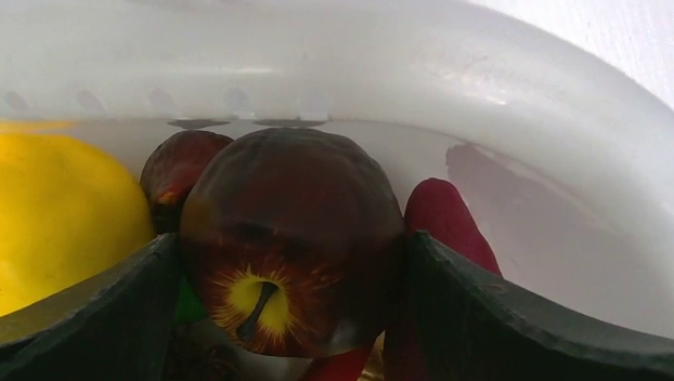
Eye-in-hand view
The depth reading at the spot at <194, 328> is 173 mm.
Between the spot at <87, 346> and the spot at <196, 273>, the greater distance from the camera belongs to the spot at <196, 273>.
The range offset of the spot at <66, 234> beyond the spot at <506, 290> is 32 mm.
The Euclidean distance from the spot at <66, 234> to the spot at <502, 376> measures 119 mm.
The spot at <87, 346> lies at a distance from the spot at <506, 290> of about 81 mm.
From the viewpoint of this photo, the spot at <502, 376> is 84 mm away.
